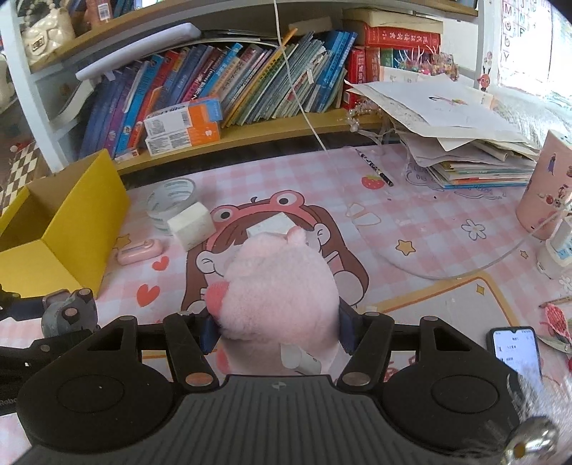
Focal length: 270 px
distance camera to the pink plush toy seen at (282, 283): 11.0 centimeters.
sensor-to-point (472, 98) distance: 39.4 centimeters.
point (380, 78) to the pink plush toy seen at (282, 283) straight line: 54.6 centimeters.
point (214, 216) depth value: 38.5 centimeters.
